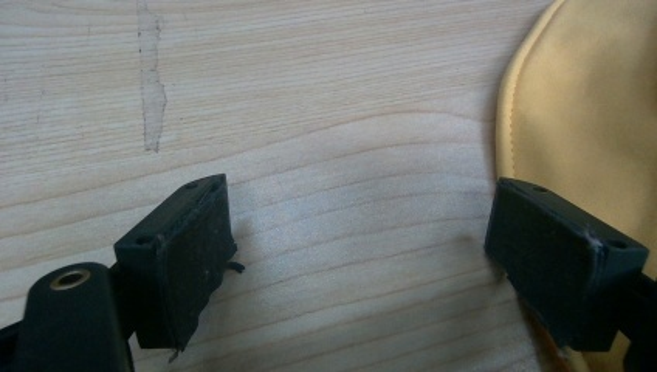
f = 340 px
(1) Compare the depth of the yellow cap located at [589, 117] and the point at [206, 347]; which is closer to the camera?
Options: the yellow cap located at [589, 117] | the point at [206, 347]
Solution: the point at [206, 347]
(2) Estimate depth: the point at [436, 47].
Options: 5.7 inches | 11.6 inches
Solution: 5.7 inches
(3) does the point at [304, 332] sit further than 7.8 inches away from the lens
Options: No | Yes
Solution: No
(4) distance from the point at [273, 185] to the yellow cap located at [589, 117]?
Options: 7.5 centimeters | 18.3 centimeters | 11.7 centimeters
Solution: 11.7 centimeters
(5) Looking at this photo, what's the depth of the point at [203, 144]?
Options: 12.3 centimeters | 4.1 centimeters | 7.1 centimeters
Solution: 12.3 centimeters
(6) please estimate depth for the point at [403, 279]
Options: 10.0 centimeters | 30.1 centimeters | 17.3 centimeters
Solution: 10.0 centimeters
